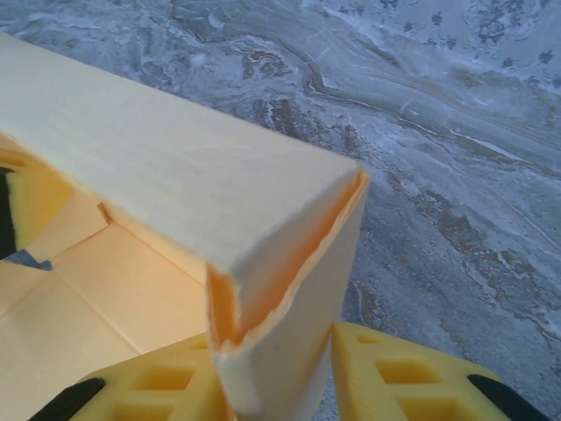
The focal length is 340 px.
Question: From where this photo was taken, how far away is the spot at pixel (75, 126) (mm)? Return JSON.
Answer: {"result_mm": 86}

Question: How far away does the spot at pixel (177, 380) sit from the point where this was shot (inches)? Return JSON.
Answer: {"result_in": 2.9}

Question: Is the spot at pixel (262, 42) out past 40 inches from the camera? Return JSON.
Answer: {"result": false}

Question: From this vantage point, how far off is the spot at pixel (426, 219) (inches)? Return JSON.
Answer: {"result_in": 10.3}

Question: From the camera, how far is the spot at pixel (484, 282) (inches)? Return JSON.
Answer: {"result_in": 9.3}

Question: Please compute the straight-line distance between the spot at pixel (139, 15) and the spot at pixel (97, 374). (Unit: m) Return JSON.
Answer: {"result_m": 0.438}

